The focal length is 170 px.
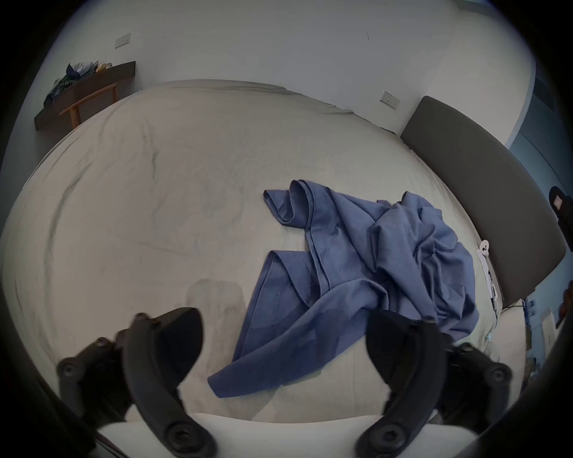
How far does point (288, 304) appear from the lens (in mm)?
146

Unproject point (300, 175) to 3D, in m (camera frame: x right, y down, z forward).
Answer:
(0.024, -0.091, 0.275)

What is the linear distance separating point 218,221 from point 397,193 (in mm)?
401

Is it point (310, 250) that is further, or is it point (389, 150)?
point (389, 150)

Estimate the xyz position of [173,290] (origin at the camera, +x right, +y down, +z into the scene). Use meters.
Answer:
(-0.101, 0.054, 0.124)

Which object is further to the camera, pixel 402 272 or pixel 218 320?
pixel 402 272

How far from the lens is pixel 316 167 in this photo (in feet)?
1.008

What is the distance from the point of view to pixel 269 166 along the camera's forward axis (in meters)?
0.266

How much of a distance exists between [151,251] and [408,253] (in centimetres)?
27.0

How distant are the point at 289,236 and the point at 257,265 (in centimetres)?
5.2

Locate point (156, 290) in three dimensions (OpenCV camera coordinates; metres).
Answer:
(-0.117, 0.055, 0.117)

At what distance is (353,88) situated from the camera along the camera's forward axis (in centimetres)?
89.0

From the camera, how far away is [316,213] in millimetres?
191

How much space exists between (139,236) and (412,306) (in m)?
0.298

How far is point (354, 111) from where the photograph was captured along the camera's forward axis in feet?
3.422

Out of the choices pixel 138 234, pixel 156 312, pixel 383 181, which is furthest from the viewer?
pixel 383 181

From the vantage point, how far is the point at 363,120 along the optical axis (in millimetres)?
979

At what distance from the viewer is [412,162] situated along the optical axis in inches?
27.10

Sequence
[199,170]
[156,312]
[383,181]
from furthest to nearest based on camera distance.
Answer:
[383,181] → [199,170] → [156,312]

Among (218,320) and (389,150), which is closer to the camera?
(218,320)

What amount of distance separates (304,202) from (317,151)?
22.0 cm

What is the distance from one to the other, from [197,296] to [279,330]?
0.078 metres

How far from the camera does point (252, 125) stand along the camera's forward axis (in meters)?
0.363
